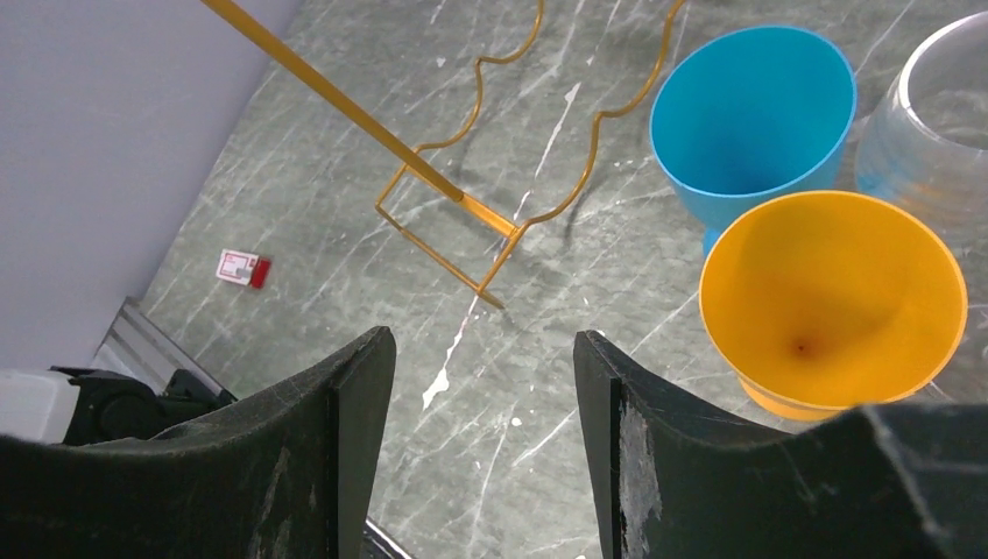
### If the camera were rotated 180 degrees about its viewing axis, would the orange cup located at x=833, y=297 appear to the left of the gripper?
Yes

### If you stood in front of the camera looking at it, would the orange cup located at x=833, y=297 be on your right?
No

